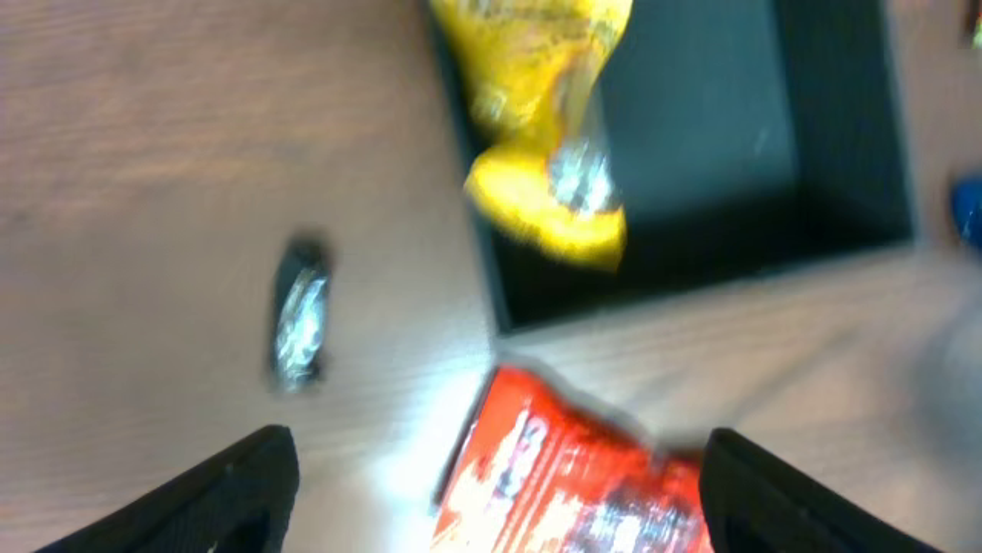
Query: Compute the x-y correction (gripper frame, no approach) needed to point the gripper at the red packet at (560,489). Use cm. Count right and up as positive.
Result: (+4.1, -18.0)
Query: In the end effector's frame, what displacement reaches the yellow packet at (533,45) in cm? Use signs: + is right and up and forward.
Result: (+1.7, +6.8, +16.8)
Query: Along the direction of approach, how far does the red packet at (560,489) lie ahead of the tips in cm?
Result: 14.7
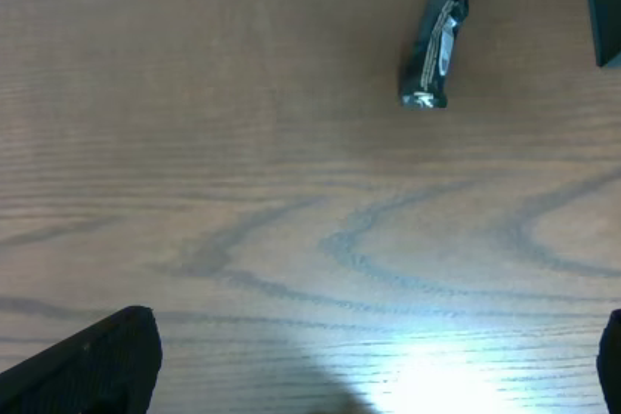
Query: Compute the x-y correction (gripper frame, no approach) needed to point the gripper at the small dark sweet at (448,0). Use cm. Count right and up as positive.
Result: (+4.7, +3.1)
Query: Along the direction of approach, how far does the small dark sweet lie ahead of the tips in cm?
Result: 25.2
